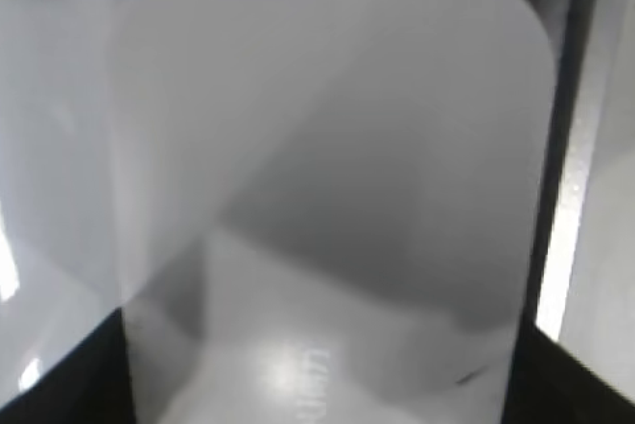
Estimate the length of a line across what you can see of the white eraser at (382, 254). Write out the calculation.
Physical span ≈ 6.1 cm
Edges: (128, 254), (528, 254)
Span in pixels = 528 - 128 = 400 px
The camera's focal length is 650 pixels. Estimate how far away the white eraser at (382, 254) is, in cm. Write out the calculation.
Depth = focal length × physical span / span in pixels = 650 × 6.1 / 400 = 9.9 cm
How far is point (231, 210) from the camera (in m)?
0.097
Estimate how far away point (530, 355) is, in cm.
9.6
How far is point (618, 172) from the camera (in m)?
0.133
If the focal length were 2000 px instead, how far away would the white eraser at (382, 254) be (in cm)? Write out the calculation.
Depth = focal length × physical span / span in pixels = 2000 × 6.1 / 400 = 30.5 cm
